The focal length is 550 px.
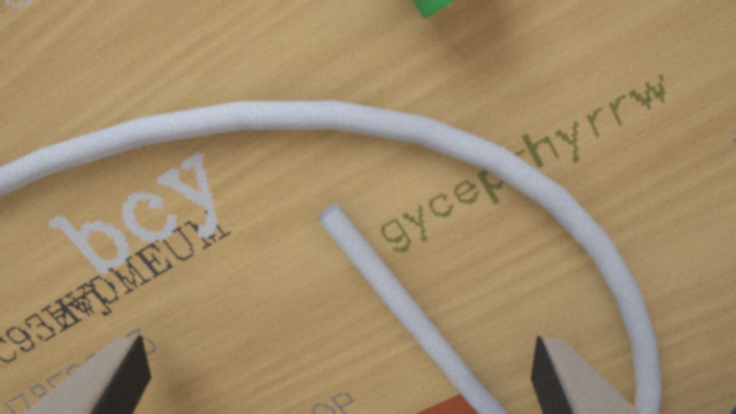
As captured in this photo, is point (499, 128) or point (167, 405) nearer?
point (499, 128)

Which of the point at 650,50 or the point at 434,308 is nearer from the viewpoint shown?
the point at 650,50

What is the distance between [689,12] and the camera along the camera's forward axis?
114mm

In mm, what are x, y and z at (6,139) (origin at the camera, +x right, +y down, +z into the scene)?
(-86, -16, 132)

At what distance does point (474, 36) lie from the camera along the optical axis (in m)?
0.118

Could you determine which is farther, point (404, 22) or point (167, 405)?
point (167, 405)

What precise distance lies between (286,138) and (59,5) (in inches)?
2.20

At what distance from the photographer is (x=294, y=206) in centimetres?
13.5

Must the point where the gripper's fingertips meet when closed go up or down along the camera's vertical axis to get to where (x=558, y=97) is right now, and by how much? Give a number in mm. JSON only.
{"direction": "up", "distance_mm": 63}

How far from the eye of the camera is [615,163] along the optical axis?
0.127 m

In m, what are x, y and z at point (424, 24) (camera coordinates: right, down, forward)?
(0.012, -0.039, 0.118)

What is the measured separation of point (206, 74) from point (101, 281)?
64mm

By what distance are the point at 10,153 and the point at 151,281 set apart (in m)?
0.045

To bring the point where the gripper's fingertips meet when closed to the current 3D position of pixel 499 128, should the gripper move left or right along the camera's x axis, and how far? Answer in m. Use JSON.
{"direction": "right", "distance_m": 0.037}

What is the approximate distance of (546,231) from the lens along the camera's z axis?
13.5cm

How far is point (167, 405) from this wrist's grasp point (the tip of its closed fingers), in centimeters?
5.7

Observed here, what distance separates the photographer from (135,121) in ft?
0.408

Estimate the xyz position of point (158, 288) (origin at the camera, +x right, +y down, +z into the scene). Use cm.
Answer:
(-5.5, 2.1, 14.6)

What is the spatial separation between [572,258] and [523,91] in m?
0.044

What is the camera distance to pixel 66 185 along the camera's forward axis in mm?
136

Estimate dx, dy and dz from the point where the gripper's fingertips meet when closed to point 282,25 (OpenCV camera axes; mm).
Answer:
(-11, -78, -25)

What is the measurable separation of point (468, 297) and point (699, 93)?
7.0 cm

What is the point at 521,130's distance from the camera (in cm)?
12.5

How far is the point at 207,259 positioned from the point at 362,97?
0.190 ft

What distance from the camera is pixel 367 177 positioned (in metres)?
0.131
